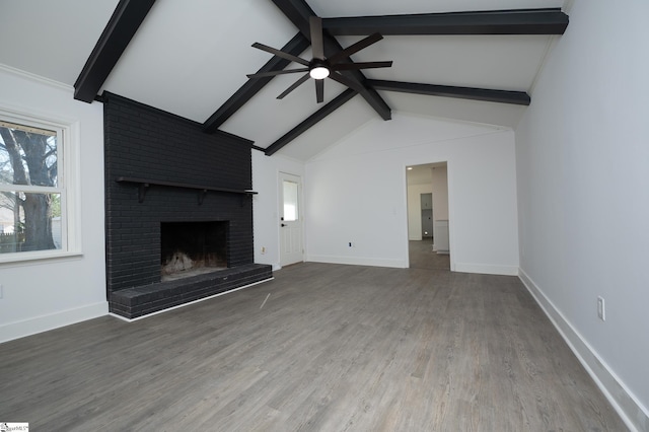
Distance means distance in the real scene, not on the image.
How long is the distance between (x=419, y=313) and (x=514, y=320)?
0.89 meters

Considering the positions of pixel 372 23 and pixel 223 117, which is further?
pixel 223 117

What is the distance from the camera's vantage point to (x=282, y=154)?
5.89 metres

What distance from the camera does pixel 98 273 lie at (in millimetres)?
3043

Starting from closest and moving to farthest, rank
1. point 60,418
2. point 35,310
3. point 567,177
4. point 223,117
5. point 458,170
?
1. point 60,418
2. point 567,177
3. point 35,310
4. point 223,117
5. point 458,170

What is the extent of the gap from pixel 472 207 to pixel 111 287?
5484 millimetres

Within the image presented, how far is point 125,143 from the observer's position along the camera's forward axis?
10.6ft

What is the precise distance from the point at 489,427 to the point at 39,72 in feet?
14.8

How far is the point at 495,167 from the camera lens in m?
4.60

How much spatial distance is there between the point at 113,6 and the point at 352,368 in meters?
3.53

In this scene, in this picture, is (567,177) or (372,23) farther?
(372,23)

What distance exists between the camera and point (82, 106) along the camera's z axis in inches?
116

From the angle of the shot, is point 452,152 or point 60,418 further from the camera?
point 452,152

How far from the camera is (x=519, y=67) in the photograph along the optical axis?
289 centimetres

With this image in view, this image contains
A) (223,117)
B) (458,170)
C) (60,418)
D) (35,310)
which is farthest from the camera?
(458,170)

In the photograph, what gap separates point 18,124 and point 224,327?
2.81 m

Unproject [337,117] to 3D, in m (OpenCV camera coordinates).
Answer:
(0.25, -1.98, 5.36)

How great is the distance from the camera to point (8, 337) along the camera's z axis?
243cm

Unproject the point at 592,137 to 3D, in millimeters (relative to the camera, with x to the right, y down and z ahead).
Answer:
(1723, -505, 1722)

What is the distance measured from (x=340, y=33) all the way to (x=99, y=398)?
12.3ft

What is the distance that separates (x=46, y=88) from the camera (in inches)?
106

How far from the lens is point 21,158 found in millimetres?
2643

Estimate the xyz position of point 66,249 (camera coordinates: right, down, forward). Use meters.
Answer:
(-2.77, 0.36, 2.88)
